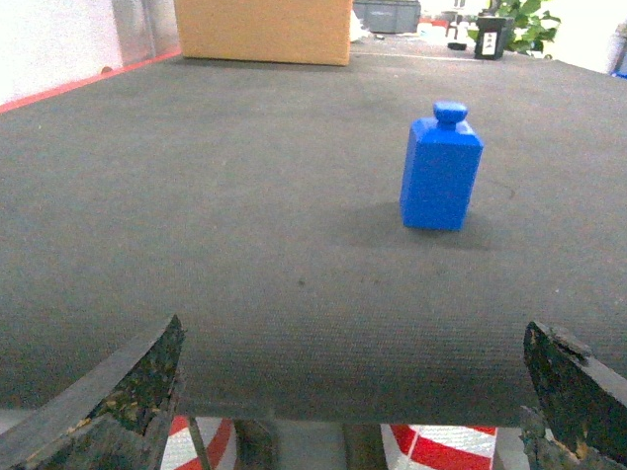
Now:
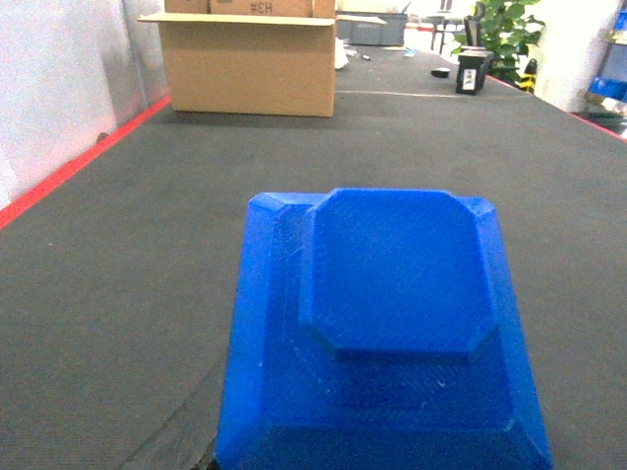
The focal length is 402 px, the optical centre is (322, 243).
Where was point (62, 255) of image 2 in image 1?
[53, 134]
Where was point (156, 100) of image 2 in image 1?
[165, 52]
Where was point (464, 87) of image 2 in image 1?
[484, 52]
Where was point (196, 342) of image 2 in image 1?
[196, 191]
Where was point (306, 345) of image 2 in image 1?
moved
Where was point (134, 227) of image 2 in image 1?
[133, 120]
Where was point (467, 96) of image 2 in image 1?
[487, 60]
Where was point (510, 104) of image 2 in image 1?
[534, 65]
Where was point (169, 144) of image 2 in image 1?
[177, 76]
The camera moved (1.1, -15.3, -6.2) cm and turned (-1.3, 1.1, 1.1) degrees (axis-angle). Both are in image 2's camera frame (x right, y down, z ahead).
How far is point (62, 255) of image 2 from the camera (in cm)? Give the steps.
Same point in image 1: (53, 134)
Lens distortion: small
Without the rotation = (53, 134) rotated by (1.3, -1.1, -1.1) degrees = (38, 128)
Shift in y = 128 − 255 = -127 px
Pixels from centre = 128 − 243 = -115 px
Depth = (focal length × move down − pixels from centre × move ahead) / shift = (402 × (-15.3) − (-115) × (-6.2)) / (-127) = (-6150.6 − 713) / (-127) = -6863.6 / (-127) = 54.0 cm
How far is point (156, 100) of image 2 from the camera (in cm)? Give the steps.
Same point in image 1: (165, 52)
Lens distortion: small
Without the rotation = (165, 52) rotated by (1.3, -1.1, -1.1) degrees = (150, 42)
Shift in y = 42 − 100 = -58 px
Pixels from centre = 42 − 243 = -201 px
Depth = (focal length × move down − pixels from centre × move ahead) / shift = (402 × (-15.3) − (-201) × (-6.2)) / (-58) = (-6150.6 − 1246.2) / (-58) = -7396.8 / (-58) = 127.5 cm
